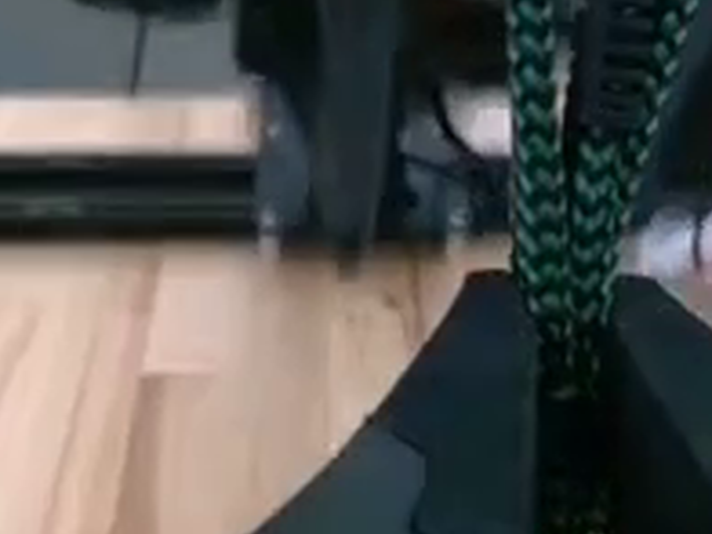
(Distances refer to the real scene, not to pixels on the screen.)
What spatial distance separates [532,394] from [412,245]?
61.7 cm

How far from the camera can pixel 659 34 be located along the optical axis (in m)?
0.095

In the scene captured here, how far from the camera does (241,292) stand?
0.659 meters

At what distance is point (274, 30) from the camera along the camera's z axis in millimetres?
228

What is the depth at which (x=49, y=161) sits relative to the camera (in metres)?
0.739

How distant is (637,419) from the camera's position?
8.4cm

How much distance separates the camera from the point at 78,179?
2.398 feet

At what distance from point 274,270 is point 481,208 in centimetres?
13.1

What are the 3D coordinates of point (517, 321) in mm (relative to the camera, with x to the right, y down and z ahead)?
(13, 4, 95)

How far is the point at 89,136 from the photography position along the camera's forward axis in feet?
2.560

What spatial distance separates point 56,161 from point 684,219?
381mm

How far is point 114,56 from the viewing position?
2.621 metres

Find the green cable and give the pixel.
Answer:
(550, 256)

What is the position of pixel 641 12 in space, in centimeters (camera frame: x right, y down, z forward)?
(2.4, -2.1, 9.5)
